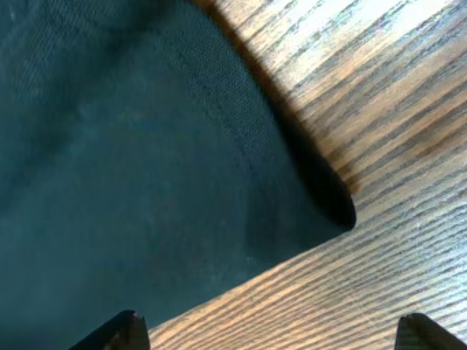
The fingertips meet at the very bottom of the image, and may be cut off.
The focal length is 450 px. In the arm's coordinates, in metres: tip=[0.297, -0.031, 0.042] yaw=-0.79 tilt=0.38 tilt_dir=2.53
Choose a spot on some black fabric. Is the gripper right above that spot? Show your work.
Black fabric: at (80, 181)
Where the gripper would land: (330, 215)
Error right in the image: about -0.096 m
Error up in the image: about -0.006 m, after correcting for the viewing angle (in raw pixels, the point is above the landing spot)
Image right, in the arm's axes = (cos(yaw), sin(yaw)) = (cos(-0.79), sin(-0.79)) = (0.704, -0.710)
Image up, in the arm's axes = (-sin(yaw), cos(yaw)) = (0.710, 0.704)
Move = error right * image right + error up * image up = -0.096 * (0.704, -0.710) + (-0.006) * (0.710, 0.704) = (-0.072, 0.064) m
New position = tip + move = (0.297, -0.031) + (-0.072, 0.064) = (0.225, 0.033) m
Distance to move = sqrt((-0.072)^2 + 0.064^2) = 0.096 m
Lined up (within 0.02 m)? 0.096 >= 0.02, so no
